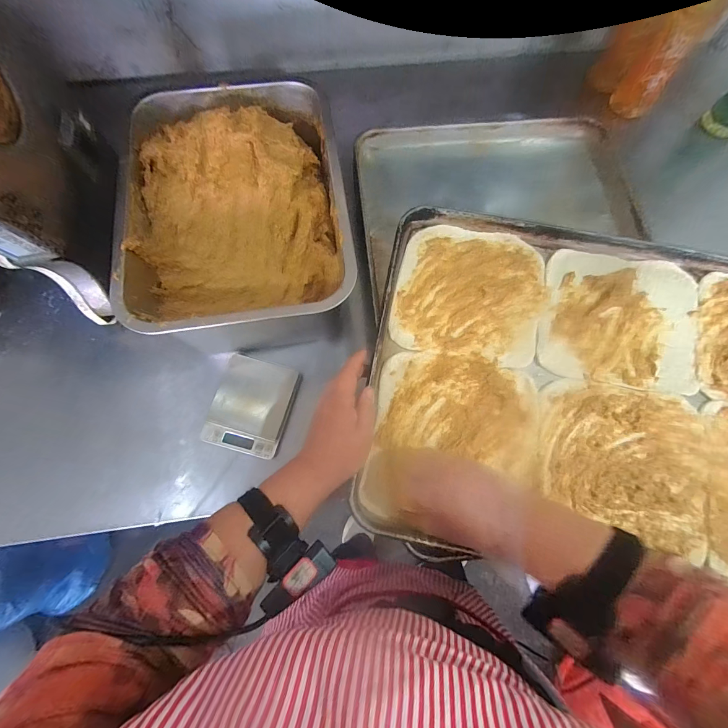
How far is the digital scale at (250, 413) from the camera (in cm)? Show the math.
Edge pixels: (265, 361), (235, 451)
Actual span ≈ 13.0 cm
Span in the image = √((265 − 235)² + (451 − 361)²) = 95 px
Focal length ≈ 350 px
Distance from the camera = focal length × actual span / span in the image = 350 × 13.0 / 95 = 47.9 cm
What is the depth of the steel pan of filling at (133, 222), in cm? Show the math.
Edge pixels: (229, 85), (229, 326)
Actual span ≈ 31.5 cm
Span in the image = 326 − 85 = 241 px
Distance from the camera = focal length × actual span / span in the image = 350 × 31.5 / 241 = 45.7 cm
